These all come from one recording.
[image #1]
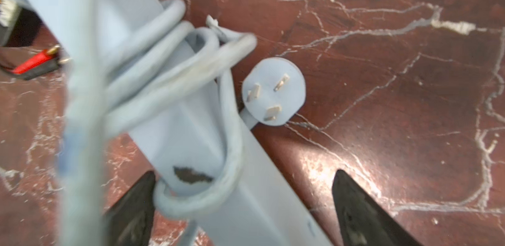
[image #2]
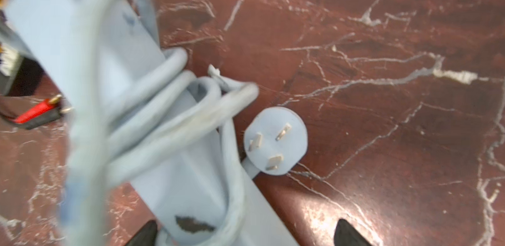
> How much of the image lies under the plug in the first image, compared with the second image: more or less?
More.
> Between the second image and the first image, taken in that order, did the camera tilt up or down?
Down.
